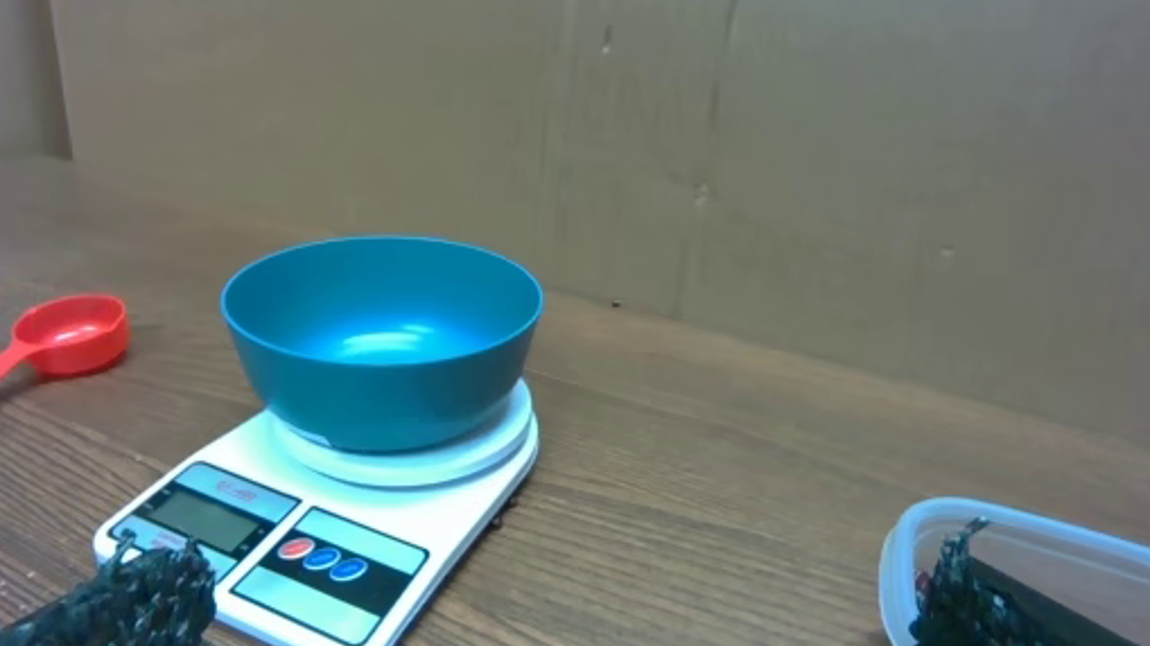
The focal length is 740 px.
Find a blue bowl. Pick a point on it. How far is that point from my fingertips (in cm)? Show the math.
Where the fingertips would meet: pixel (570, 589), depth ≈ 9.5 cm
Blue bowl: pixel (380, 324), depth ≈ 46.0 cm
Ahead = object depth − fingertip depth = 46.0 − 9.5 = 36.5 cm
Right of the fingertips ≈ -11.9 cm
Down from the fingertips ≈ -3.2 cm
Distance = √(ahead² + right² + down²) = √(36.5² + (-11.9)² + (-3.2)²) = 38.5 cm
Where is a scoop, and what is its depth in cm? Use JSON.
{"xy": [68, 333], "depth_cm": 48.9}
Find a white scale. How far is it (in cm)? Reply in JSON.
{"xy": [335, 534], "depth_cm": 33.9}
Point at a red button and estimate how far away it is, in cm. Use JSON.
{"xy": [294, 550], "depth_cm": 32.9}
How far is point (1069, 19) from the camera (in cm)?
47.6
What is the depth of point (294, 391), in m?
0.340
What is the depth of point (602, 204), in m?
0.650
